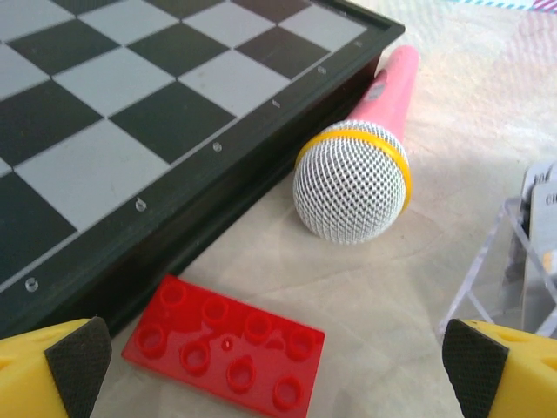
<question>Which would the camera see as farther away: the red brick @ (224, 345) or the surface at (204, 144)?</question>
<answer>The surface at (204, 144)</answer>
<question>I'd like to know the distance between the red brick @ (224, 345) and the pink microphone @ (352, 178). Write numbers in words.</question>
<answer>Eight centimetres</answer>
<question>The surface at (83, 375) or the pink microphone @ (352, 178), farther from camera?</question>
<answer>The pink microphone @ (352, 178)</answer>
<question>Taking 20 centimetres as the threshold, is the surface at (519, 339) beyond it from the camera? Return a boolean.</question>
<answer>False</answer>
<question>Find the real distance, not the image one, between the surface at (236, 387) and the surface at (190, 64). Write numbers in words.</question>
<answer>Fifteen centimetres</answer>
